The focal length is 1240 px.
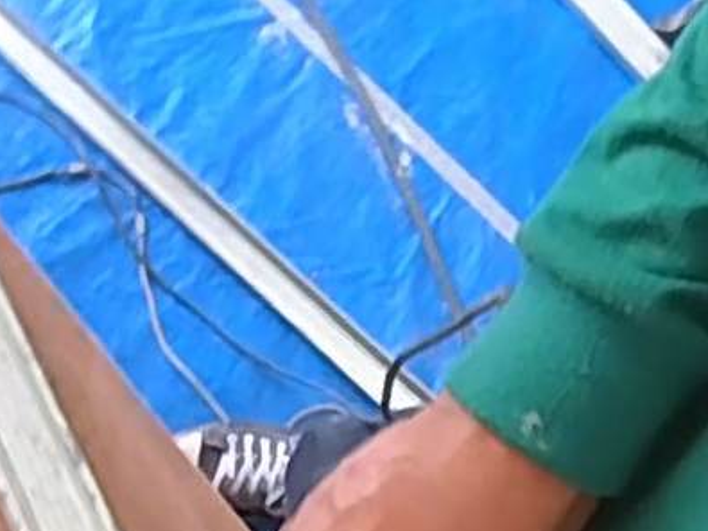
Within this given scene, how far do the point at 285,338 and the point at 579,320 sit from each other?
3.477 ft

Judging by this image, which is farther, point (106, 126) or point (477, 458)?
point (106, 126)

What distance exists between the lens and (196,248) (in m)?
1.42

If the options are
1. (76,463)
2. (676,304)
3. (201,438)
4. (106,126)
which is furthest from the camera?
(106,126)

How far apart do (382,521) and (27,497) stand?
308 millimetres

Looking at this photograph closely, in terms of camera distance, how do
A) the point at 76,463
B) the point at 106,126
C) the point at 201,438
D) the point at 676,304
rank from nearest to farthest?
the point at 676,304
the point at 76,463
the point at 201,438
the point at 106,126

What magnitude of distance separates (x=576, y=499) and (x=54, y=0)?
1.30 m

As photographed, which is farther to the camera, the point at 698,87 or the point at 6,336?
the point at 6,336

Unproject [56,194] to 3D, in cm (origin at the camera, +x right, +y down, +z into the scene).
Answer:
(-34.4, -8.3, 142.1)

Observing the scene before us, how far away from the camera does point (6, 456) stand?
623 millimetres

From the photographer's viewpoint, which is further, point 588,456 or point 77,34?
point 77,34

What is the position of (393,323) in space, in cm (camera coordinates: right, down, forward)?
(4.3, 6.6, 140.8)

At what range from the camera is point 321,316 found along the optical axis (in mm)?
1408

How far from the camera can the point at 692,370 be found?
0.34 meters

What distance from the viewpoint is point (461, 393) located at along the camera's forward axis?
366 millimetres

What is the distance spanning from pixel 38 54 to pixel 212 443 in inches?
20.59

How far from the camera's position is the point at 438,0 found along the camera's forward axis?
5.109 ft

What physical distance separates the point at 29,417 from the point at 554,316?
369mm

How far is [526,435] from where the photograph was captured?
1.130ft

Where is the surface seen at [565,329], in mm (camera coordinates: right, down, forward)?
(56, 17, 345)

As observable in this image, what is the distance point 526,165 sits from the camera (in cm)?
147.6

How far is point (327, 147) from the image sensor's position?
4.855ft

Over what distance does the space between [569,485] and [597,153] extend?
98 mm
